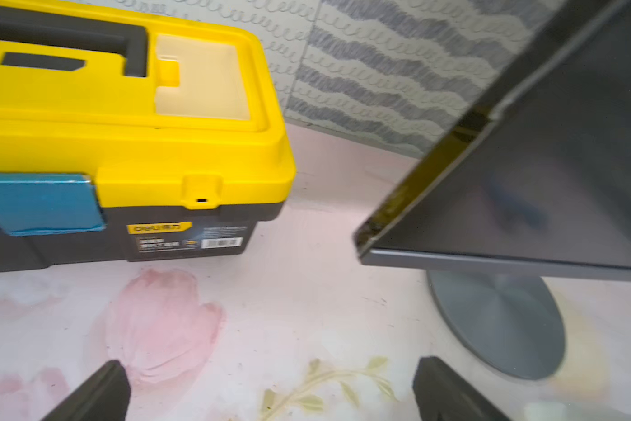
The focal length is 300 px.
left or right for the bin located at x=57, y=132 left
How far away along the pointing direction is the bin from the gripper fingertips? (Unit: centimetres) Round it. Write numbers in words. twelve centimetres
how about the bin, up or down from the tool axis in the gripper cam? up
